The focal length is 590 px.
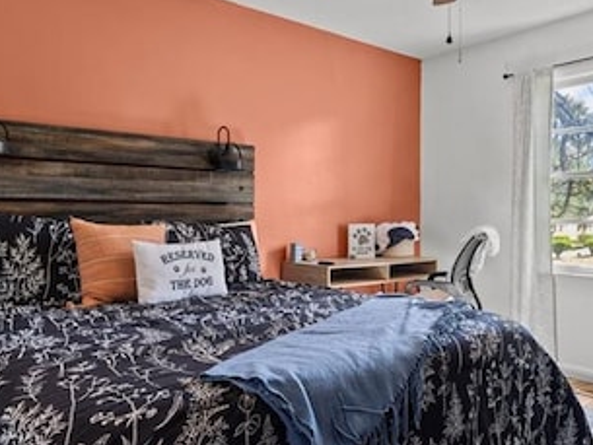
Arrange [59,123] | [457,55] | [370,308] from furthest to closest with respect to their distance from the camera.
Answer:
1. [457,55]
2. [59,123]
3. [370,308]

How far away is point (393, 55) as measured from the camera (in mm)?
4719

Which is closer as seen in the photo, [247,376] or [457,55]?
[247,376]

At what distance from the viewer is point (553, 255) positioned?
3.93m

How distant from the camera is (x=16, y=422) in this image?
4.32ft

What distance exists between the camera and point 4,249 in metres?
2.76

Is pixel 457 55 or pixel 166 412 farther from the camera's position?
pixel 457 55

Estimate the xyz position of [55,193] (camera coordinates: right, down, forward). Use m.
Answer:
(-1.18, -0.15, 3.20)

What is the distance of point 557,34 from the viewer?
385 centimetres

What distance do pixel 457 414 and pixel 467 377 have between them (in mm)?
112

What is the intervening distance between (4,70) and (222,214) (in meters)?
1.33

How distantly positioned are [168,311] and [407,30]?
278cm

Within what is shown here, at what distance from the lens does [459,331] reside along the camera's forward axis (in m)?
1.83

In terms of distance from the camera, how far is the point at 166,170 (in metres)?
3.54

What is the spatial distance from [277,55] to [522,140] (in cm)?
181

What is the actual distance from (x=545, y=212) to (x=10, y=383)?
11.3ft

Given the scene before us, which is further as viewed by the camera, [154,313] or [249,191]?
[249,191]

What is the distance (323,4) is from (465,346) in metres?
2.70

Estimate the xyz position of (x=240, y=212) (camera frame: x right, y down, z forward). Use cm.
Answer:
(-33, -6, 383)

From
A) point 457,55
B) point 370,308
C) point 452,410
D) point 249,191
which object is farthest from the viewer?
point 457,55

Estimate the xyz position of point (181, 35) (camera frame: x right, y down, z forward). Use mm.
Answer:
(-644, -1098, 3620)

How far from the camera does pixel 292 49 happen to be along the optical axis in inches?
162

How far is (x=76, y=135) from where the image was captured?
10.7ft
